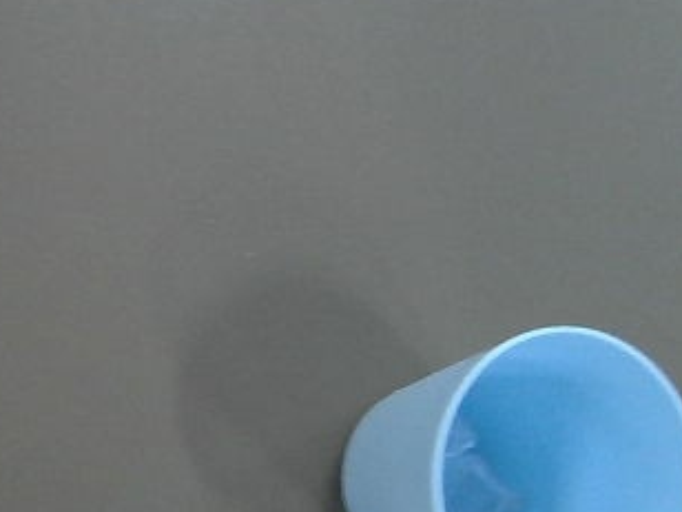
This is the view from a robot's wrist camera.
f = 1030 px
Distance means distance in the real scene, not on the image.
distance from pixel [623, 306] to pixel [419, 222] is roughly 3.2 inches
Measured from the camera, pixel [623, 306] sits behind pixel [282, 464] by 2.3 inches.
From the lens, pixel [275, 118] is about 13.5 inches away.
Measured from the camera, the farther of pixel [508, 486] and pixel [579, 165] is pixel [579, 165].
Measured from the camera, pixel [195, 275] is 12.6 inches away.
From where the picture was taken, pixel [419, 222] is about 14.0 inches away.
